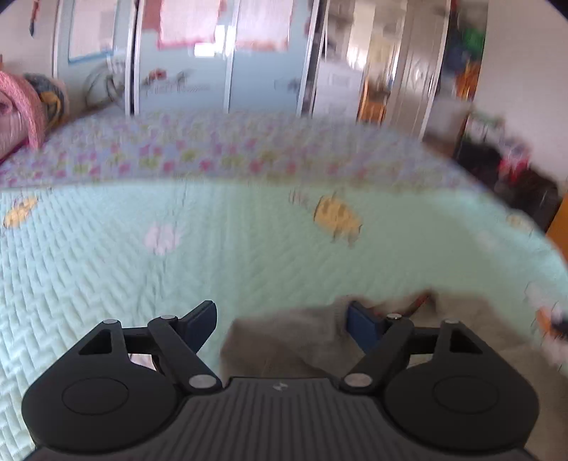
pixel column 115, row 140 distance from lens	62.0 cm
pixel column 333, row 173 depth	55.3 cm
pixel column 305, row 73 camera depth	166.4 cm
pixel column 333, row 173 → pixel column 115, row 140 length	61.5 cm
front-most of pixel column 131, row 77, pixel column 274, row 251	Pixel column 274, row 251
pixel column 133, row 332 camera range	8.2 cm
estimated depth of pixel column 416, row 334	8.3 cm
